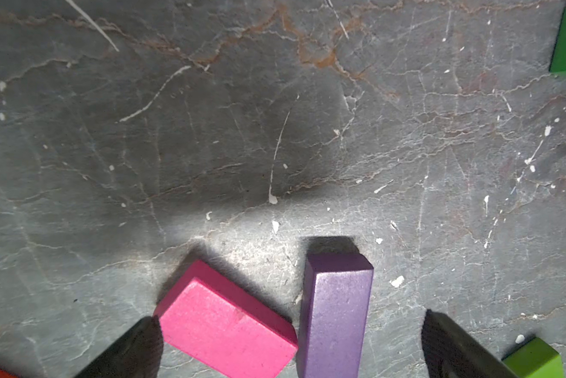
Are my finger tips less than 7 centimetres off from the magenta rectangular block located at (218, 325)?
yes
